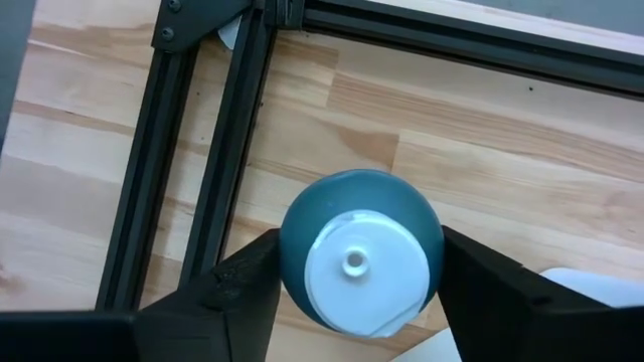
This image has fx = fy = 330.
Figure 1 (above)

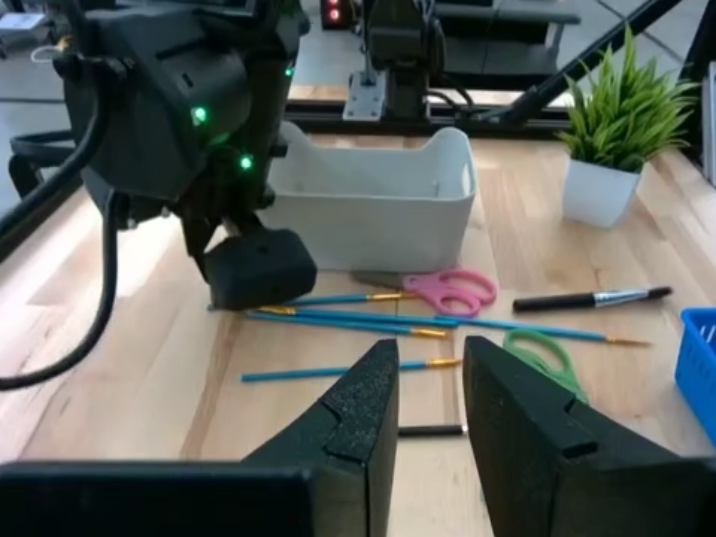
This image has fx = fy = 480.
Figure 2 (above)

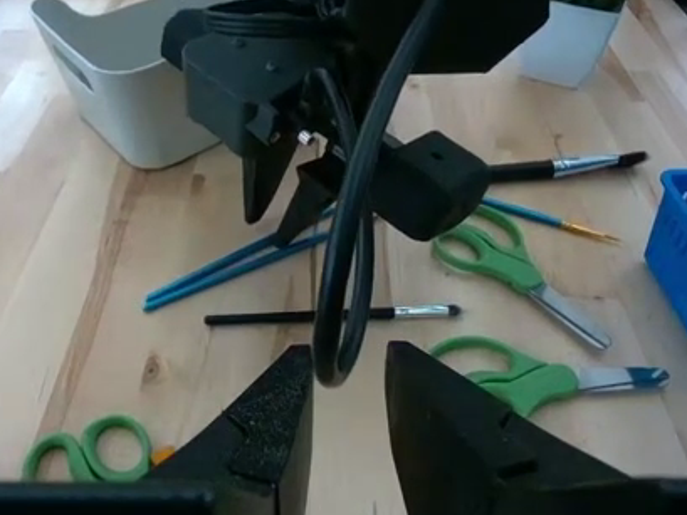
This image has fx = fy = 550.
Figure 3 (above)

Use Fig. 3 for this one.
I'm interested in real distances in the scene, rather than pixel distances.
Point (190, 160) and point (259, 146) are 17 cm apart.
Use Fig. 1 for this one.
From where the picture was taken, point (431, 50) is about 22 cm away.
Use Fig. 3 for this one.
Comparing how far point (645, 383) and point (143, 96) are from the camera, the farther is point (143, 96).
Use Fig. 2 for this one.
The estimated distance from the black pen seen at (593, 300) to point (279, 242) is 26 cm.
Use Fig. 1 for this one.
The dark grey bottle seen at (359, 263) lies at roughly 8 cm from the camera.
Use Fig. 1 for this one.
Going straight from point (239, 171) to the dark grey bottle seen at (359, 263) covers 17 cm.
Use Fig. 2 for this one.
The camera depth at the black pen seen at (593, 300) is 39 cm.
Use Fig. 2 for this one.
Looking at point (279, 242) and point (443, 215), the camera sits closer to point (279, 242).
